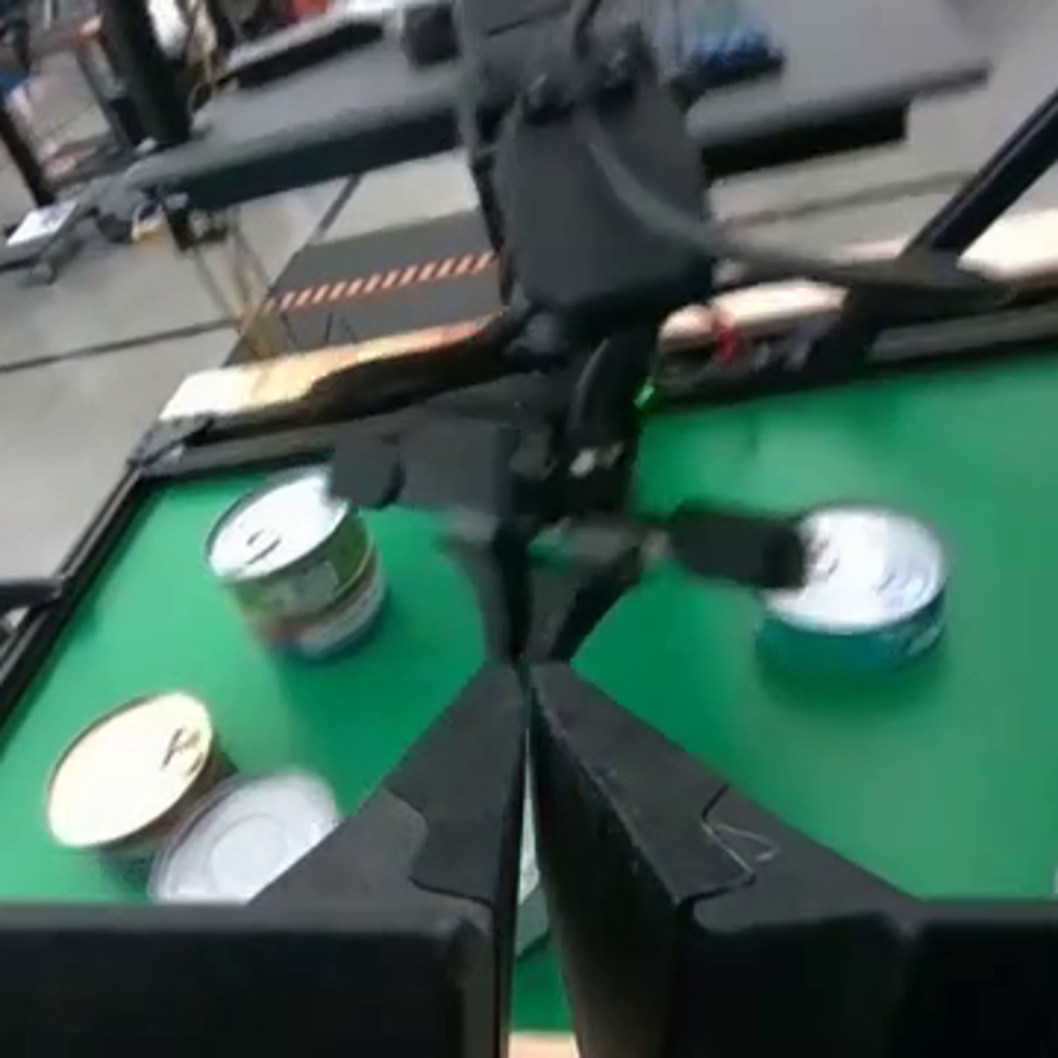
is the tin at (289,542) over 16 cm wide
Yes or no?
No.
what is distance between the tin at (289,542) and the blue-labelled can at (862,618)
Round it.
27 cm.
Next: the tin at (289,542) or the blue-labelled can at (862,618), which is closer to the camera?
The blue-labelled can.
